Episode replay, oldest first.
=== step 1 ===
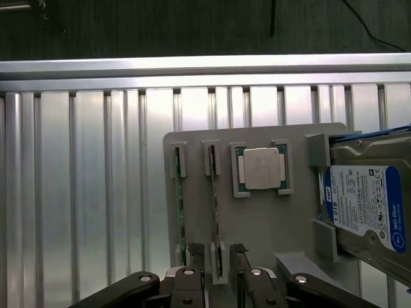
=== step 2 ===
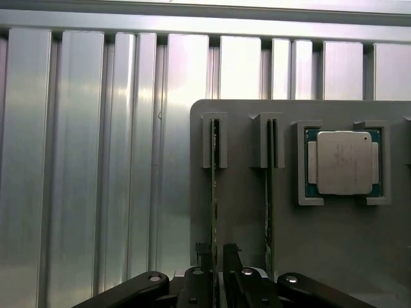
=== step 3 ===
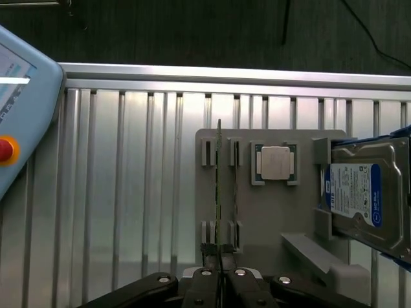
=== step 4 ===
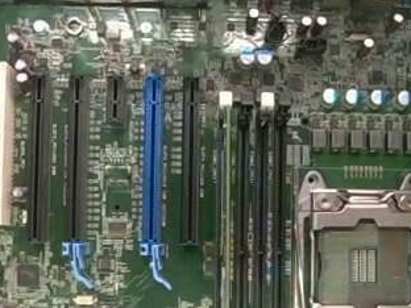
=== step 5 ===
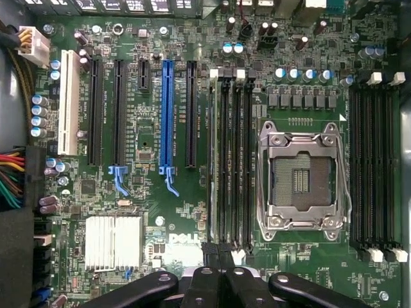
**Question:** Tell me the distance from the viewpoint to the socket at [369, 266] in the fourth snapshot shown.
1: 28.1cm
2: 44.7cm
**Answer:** 1

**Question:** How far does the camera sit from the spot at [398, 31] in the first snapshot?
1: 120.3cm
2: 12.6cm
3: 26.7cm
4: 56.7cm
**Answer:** 1

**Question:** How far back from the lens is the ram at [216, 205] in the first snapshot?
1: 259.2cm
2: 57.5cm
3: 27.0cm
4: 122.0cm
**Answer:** 3

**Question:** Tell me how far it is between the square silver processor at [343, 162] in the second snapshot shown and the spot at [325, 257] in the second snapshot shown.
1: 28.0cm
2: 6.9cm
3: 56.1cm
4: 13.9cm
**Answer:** 2

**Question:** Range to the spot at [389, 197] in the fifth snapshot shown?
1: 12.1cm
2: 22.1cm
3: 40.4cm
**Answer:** 2

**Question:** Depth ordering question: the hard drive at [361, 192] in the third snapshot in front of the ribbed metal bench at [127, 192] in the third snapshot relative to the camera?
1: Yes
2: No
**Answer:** 1

